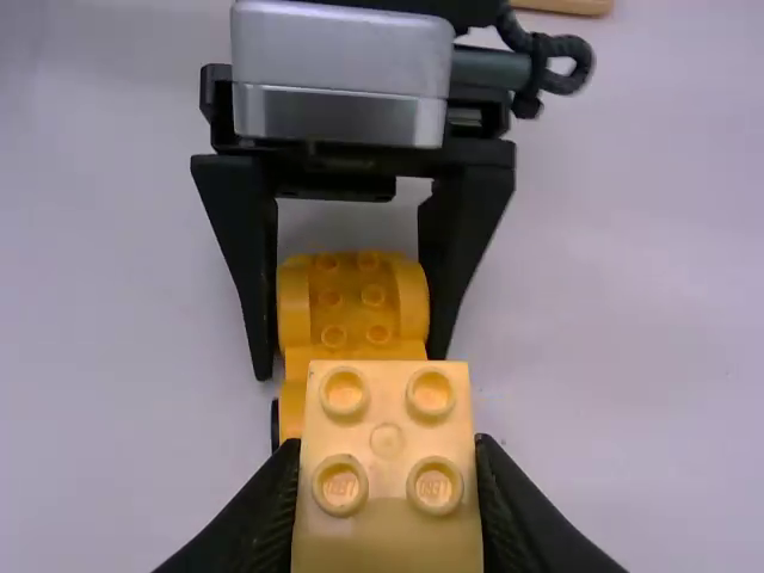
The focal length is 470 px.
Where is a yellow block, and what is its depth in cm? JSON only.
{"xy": [346, 305], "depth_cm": 16.6}
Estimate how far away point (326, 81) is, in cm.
9.6
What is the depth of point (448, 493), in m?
0.084
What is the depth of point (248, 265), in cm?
15.3
